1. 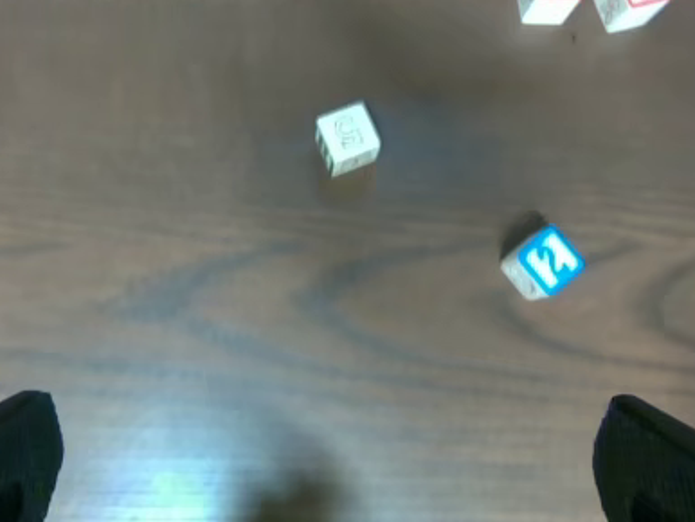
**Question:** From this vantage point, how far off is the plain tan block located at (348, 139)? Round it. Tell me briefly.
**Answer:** 0.34 m or so.

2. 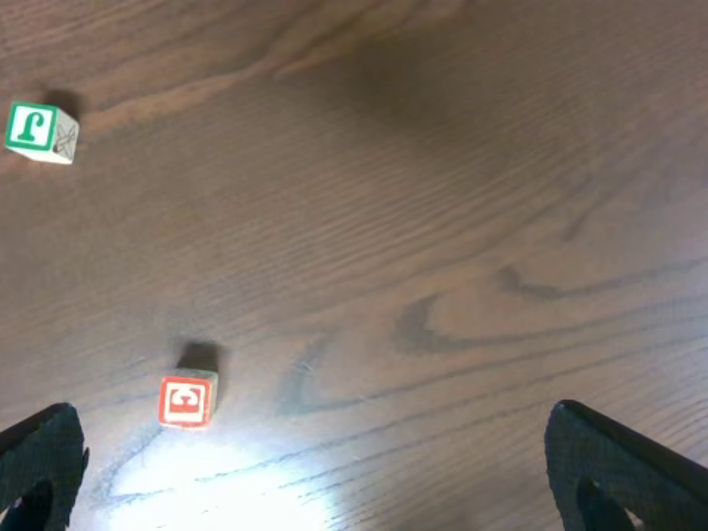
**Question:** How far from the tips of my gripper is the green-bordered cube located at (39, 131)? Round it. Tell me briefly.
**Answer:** 0.29 m away.

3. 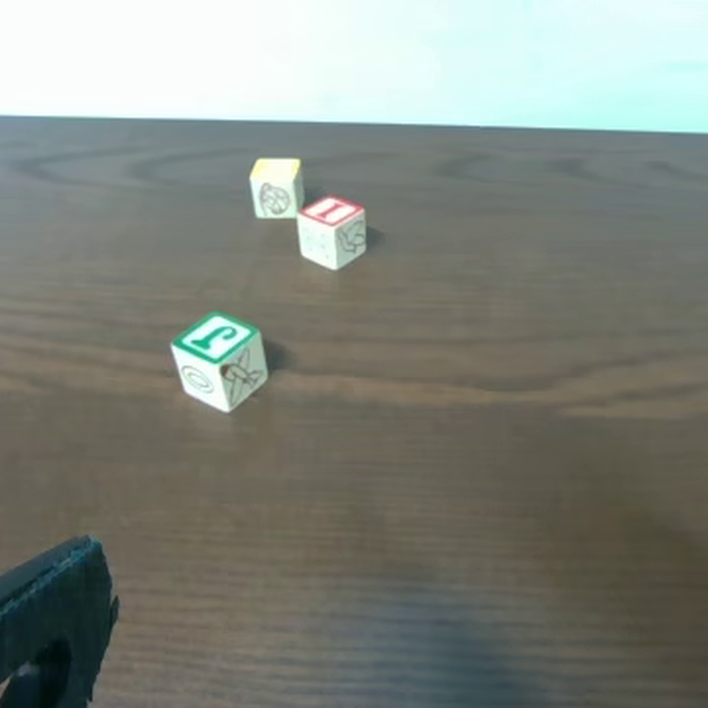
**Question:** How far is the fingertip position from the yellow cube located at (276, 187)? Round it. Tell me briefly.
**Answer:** Close to 0.36 m.

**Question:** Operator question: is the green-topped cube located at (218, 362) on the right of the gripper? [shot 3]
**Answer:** No

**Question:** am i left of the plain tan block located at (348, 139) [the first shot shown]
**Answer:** Yes

